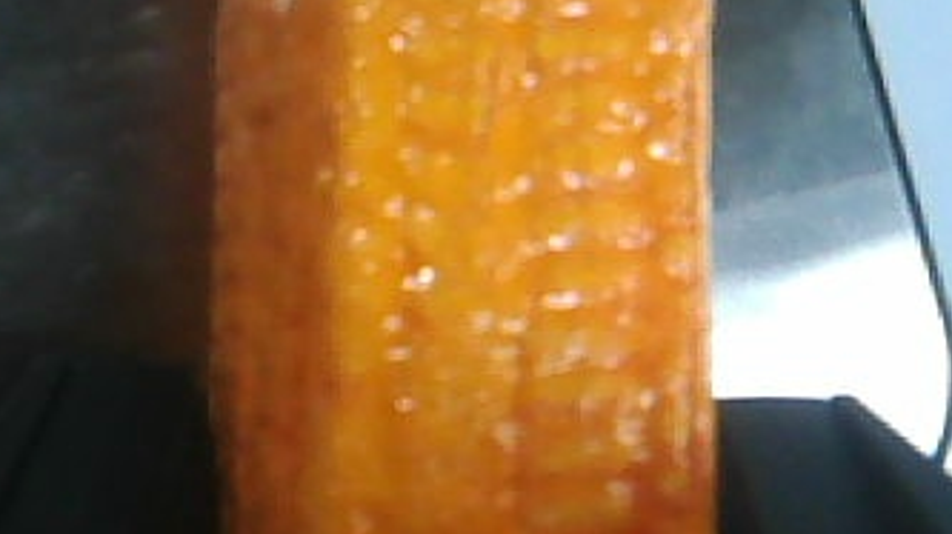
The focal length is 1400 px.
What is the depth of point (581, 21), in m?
0.104
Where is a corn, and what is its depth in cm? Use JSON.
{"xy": [461, 401], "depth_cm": 9.7}
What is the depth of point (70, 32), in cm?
12.7
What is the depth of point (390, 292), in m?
0.097
